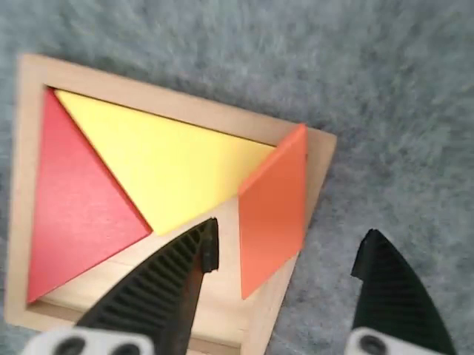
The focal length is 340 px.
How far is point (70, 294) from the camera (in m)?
0.161
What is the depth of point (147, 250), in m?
0.154
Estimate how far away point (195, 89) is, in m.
0.135
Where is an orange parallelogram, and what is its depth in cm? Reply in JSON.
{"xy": [274, 211], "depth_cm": 11.6}
